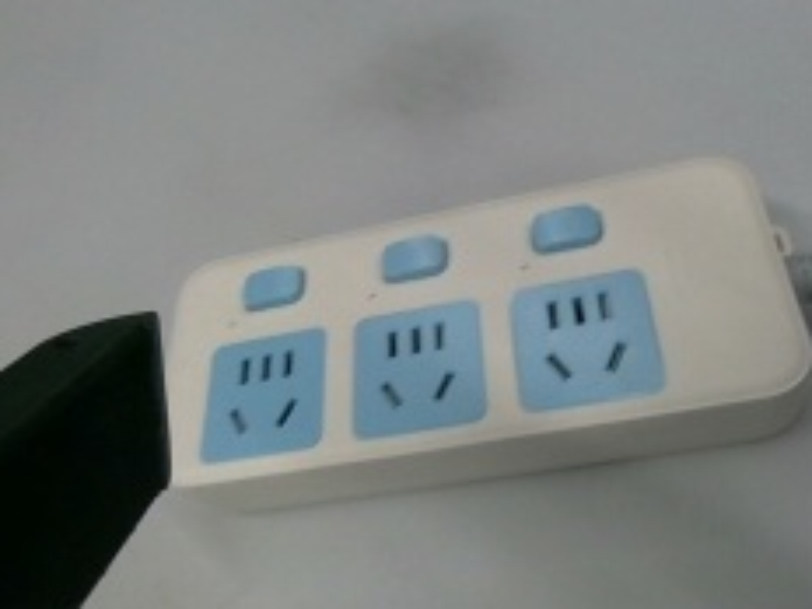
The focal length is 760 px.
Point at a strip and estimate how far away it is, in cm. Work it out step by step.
Position in the image: (484, 348)
Opposite edges: (462, 209), (501, 475)
Apparent size = sqrt((501 - 462)^2 + (475 - 209)^2) = 269 px
Real size: about 7.3 cm
Distance = focal length * real size / apparent size = 760 * 7.3 / 269 = 20.6 cm
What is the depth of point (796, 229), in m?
0.214
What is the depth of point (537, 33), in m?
0.284
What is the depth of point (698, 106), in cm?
24.5
